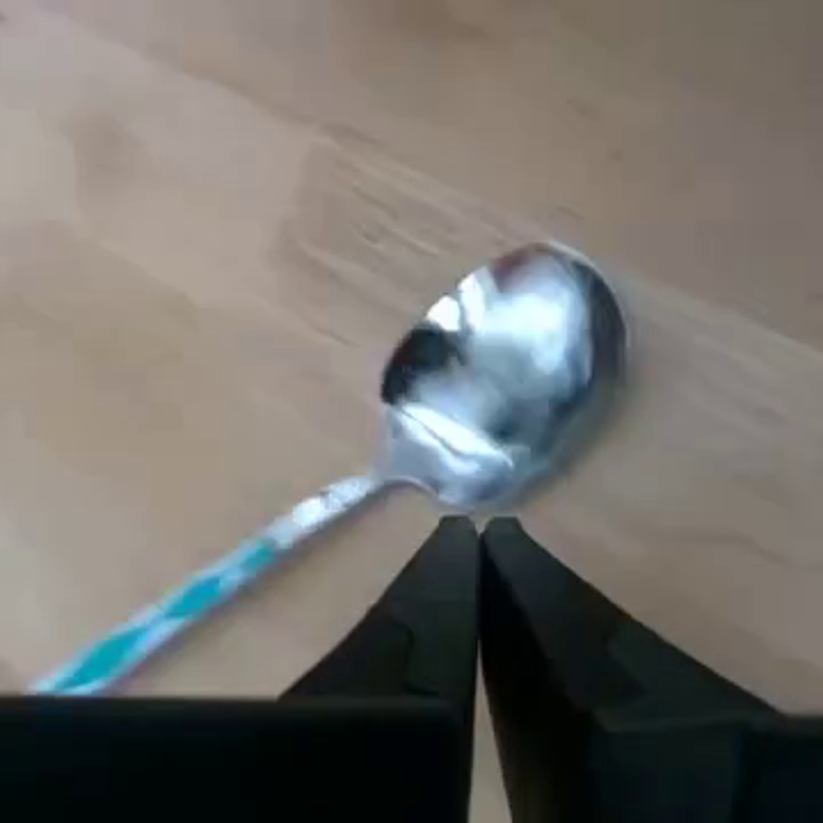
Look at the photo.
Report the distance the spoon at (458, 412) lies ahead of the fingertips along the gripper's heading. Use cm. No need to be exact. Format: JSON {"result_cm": 3}
